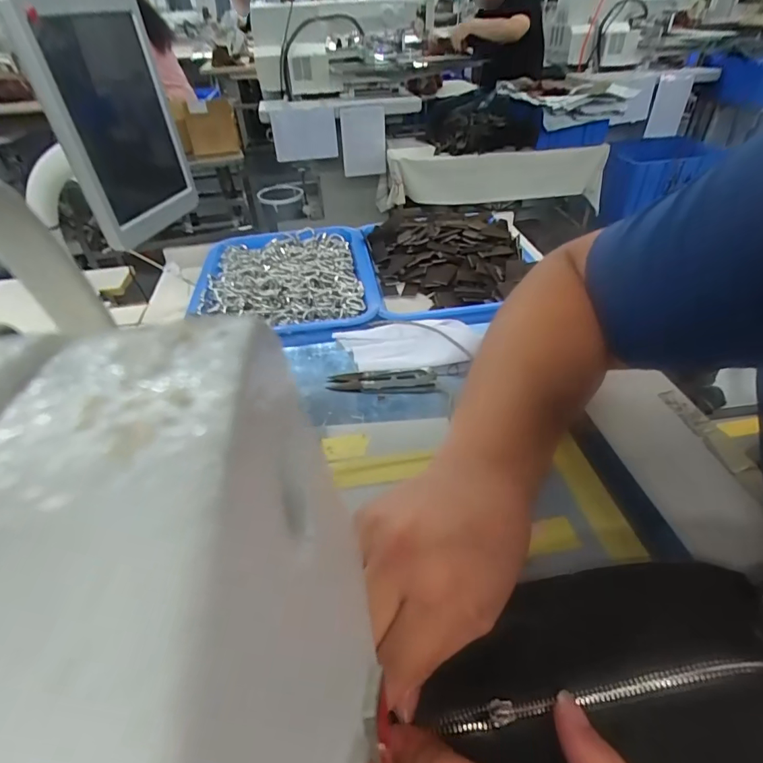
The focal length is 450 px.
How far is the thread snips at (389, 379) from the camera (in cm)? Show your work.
Opposite edges: (326, 383), (437, 380)
True span ≈ 10.6 cm
Span in pixels = √((437 - 326)² + (383 - 380)²) = 111 px
Distance = focal length · true span / span in pixels = 450 · 10.6 / 111 = 43.0 cm
